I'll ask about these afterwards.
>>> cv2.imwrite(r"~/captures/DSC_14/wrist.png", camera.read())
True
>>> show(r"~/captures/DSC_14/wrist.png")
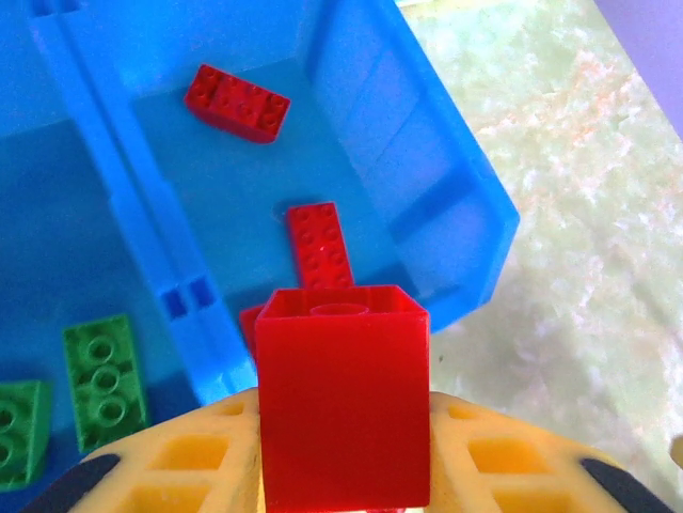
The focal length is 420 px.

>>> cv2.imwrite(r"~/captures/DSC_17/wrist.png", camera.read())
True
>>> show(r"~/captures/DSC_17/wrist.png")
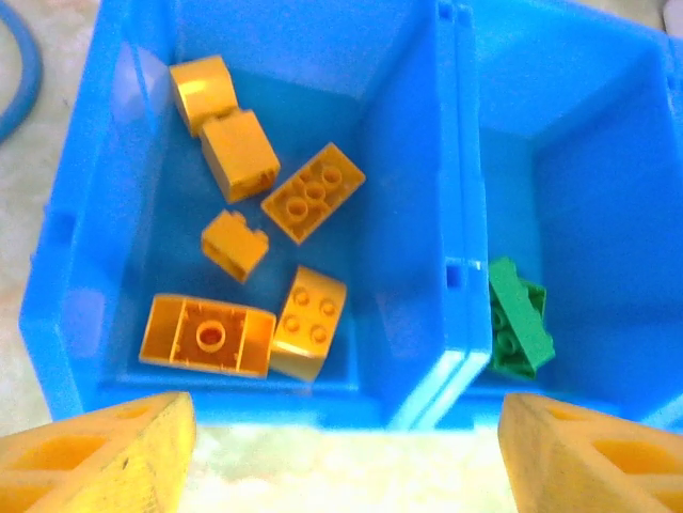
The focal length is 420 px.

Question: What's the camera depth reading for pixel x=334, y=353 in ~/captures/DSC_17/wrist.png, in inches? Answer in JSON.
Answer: {"answer_in": 10.2}

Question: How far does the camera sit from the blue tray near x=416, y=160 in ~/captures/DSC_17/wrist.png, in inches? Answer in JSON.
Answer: {"answer_in": 8.3}

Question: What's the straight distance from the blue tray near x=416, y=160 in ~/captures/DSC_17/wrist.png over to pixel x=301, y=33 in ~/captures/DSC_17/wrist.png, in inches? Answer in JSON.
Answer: {"answer_in": 4.4}

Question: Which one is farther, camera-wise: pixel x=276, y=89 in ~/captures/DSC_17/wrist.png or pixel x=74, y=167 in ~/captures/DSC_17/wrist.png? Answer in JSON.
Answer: {"answer": "pixel x=276, y=89 in ~/captures/DSC_17/wrist.png"}

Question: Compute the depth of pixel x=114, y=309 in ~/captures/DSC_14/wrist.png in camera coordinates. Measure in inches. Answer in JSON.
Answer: {"answer_in": 9.7}

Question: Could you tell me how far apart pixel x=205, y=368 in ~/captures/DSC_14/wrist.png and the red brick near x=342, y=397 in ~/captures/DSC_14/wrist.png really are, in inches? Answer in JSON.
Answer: {"answer_in": 3.7}

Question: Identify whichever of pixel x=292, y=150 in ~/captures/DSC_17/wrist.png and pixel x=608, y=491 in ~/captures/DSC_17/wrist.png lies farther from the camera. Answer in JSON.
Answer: {"answer": "pixel x=292, y=150 in ~/captures/DSC_17/wrist.png"}

